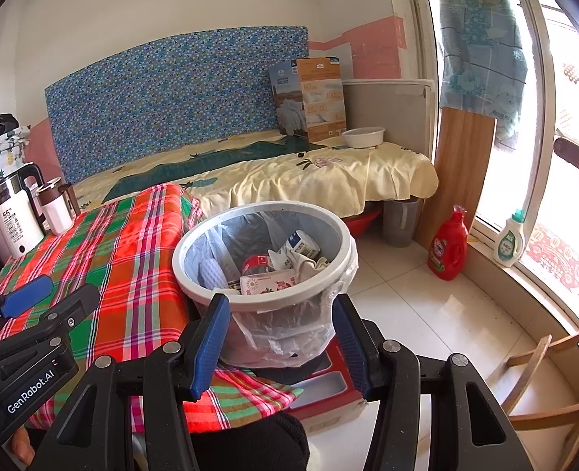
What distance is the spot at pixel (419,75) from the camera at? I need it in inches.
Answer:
36.8 in or so.
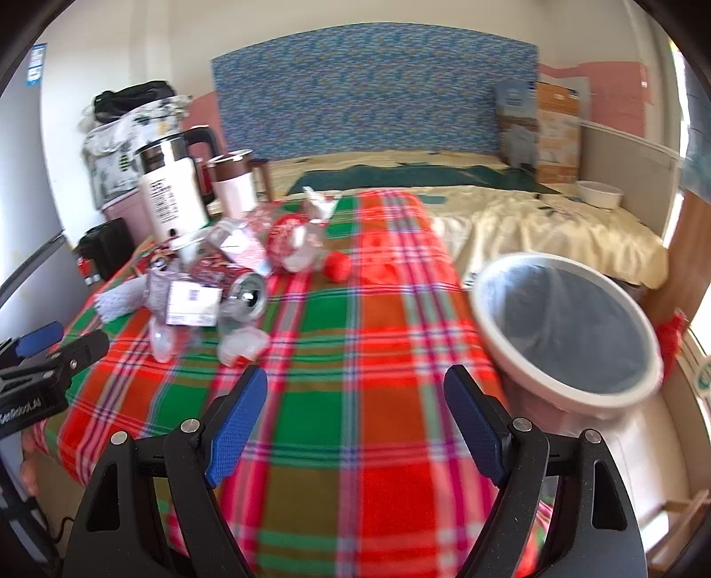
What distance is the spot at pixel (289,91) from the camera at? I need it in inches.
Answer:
47.2 in or so.
